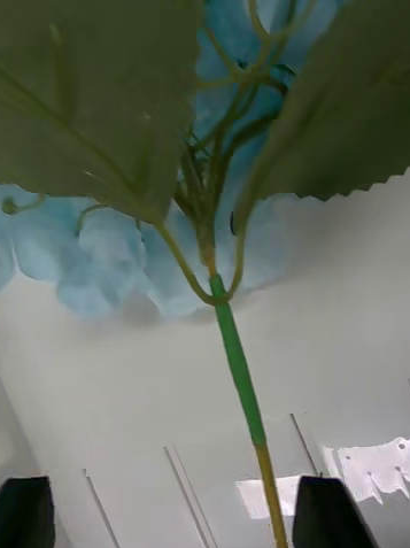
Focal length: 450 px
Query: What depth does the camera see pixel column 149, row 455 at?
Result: Roughly 20.7 cm from the viewpoint.
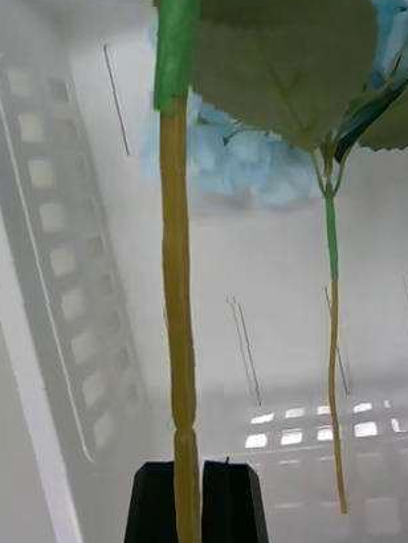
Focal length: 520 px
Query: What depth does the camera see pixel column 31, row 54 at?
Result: Roughly 28.7 cm from the viewpoint.
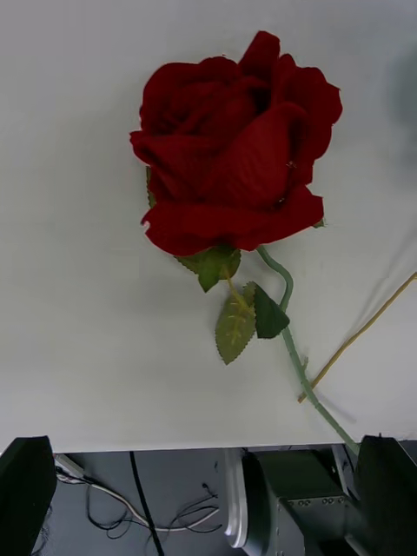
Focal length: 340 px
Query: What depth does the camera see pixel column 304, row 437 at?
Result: Roughly 30.3 cm from the viewpoint.
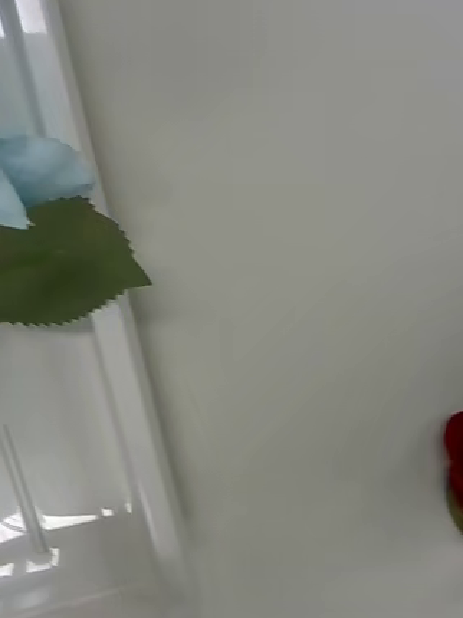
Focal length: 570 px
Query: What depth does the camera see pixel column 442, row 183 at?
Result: Roughly 31.3 cm from the viewpoint.
